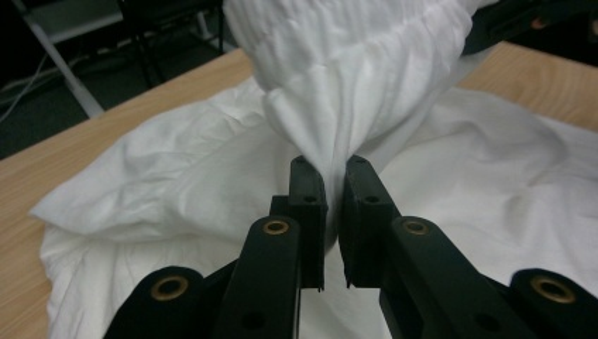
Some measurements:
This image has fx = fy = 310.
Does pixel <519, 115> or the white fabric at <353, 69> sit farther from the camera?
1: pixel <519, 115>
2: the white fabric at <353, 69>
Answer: 1
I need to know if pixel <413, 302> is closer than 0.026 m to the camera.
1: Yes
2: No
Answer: 2
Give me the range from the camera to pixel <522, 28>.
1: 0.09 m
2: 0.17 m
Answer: 2
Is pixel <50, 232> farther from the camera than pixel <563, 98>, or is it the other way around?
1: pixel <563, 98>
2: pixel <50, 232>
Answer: 1
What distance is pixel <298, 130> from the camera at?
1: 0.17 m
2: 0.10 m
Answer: 2
